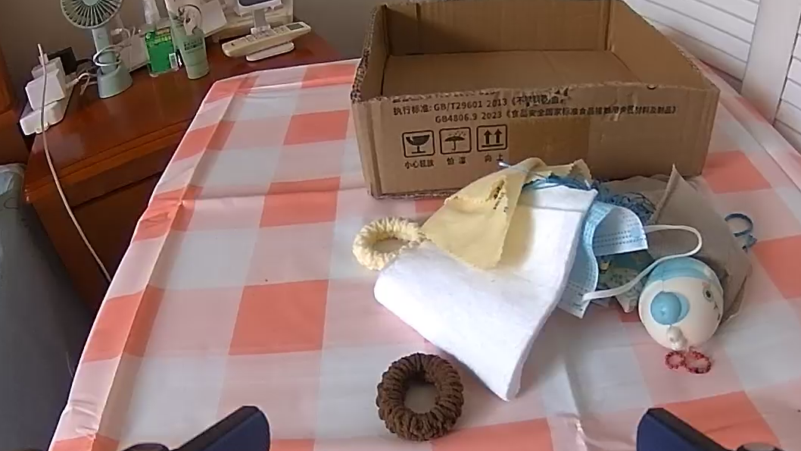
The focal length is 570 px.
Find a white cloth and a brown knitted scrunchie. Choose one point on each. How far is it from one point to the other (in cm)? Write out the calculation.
White cloth: at (487, 318), depth ≈ 26.3 cm
Brown knitted scrunchie: at (432, 370), depth ≈ 26.5 cm
Difference across the image ≈ 3.6 cm
Depth difference = 26.5 - 26.3 = 0.2 cm
Distance = sqrt(difference across the image^2 + depth difference^2) = sqrt(3.6^2 + 0.2^2) = 3.6 cm
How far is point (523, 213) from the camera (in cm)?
27.8
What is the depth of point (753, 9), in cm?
50.3
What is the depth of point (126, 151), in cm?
58.6
